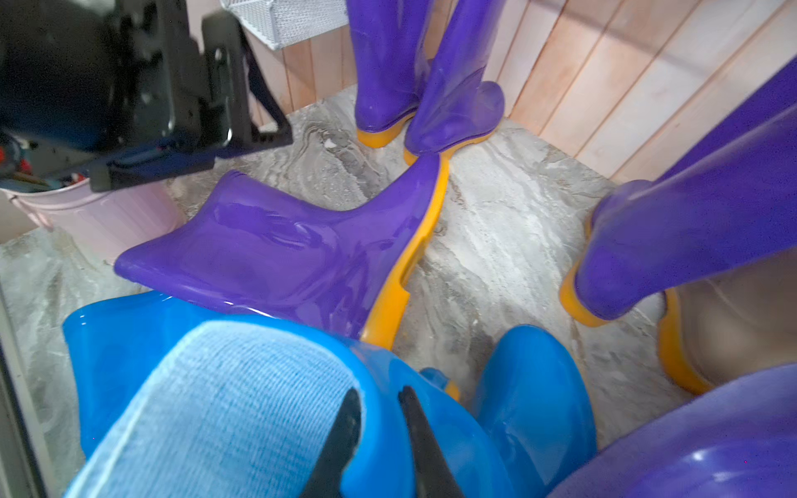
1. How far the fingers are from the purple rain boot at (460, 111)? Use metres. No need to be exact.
Around 0.39m to the purple rain boot at (460, 111).
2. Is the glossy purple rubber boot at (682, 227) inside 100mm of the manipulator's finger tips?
no
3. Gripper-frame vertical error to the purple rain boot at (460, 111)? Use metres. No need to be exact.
Go 0.07m up.
